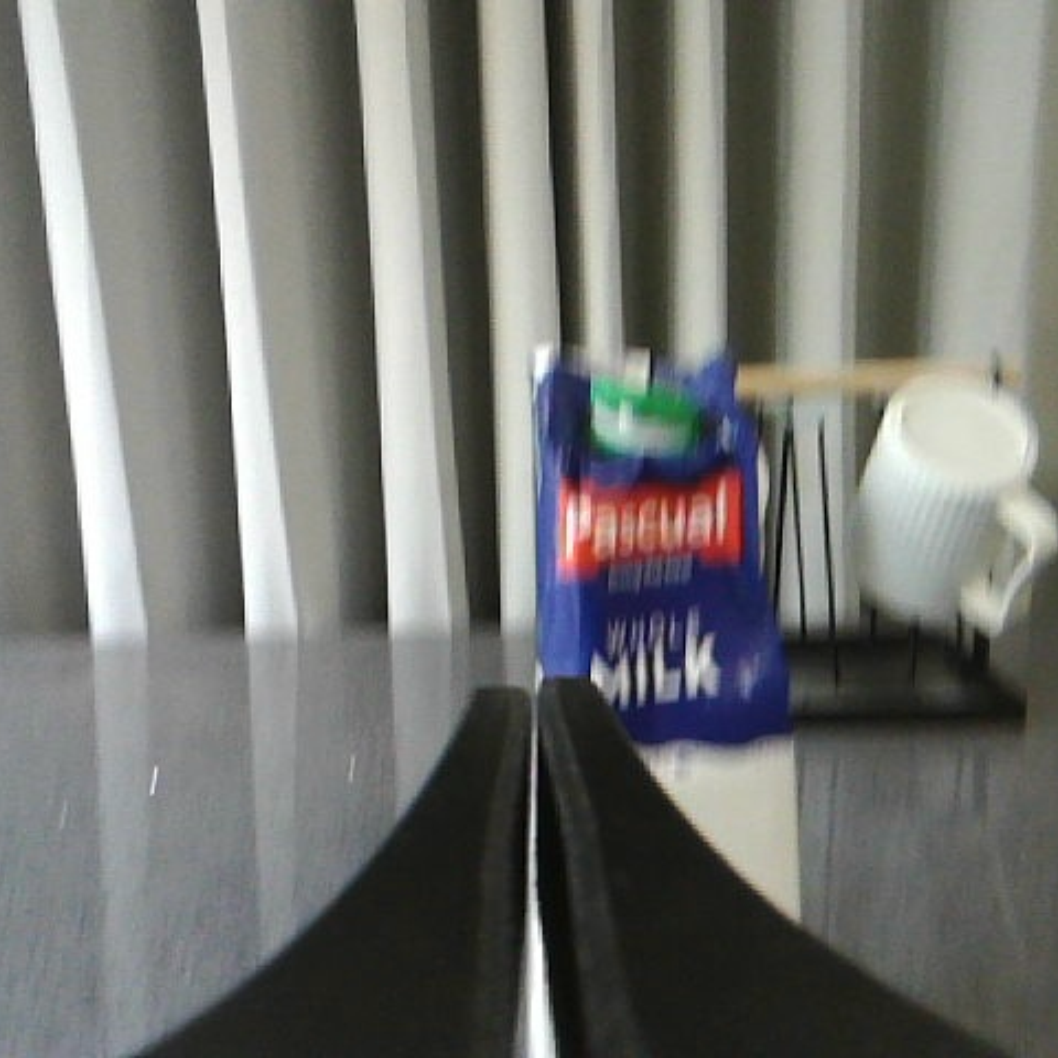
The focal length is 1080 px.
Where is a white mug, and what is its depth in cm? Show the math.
Location: (948, 497)
Edges: (940, 625), (982, 380)
Span in the image = √((982 - 940)² + (625 - 380)²) = 249 px
Real span ≈ 13.4 cm
Distance = focal length · real span / span in the image = 1080 · 13.4 / 249 = 58.1 cm
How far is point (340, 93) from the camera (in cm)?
75.5
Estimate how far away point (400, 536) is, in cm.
78.3
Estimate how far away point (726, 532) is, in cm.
28.5
